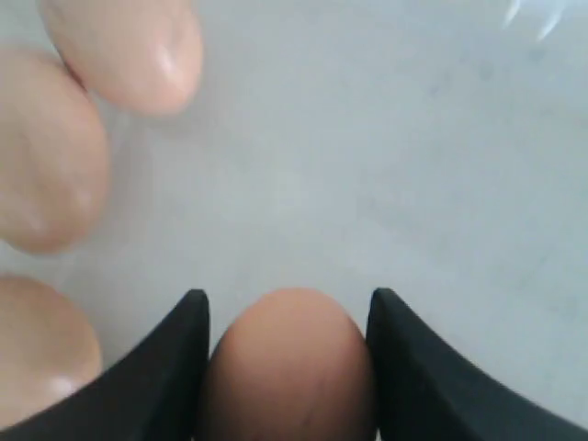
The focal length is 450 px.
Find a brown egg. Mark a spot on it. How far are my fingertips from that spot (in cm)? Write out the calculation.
Where the fingertips would meet: at (290, 322), depth ≈ 12.0 cm
Brown egg: at (290, 376), depth ≈ 9.5 cm
Ahead = object depth - fingertip depth = 9.5 - 12.0 = -2.5 cm
Right of the fingertips ≈ 0.0 cm
Down from the fingertips ≈ 0.4 cm
Distance = √(ahead² + right² + down²) = √((-2.5)² + 0.0² + 0.4²) = 2.5 cm
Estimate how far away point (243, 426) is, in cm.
9.2
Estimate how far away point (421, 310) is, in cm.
16.2
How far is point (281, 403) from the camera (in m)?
0.09
